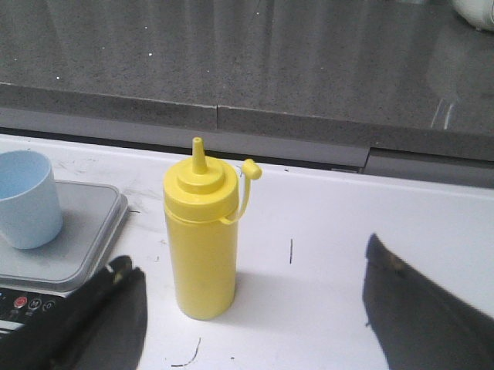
Operator: Horizontally in the camera view, the space between the cup and the bottle at (203, 215) lies on which side of the bottle at (203, 215), left or right?
Robot: Left.
Operator: Does the cup come before or after the image centre in a right-to-left scan?
Robot: After.
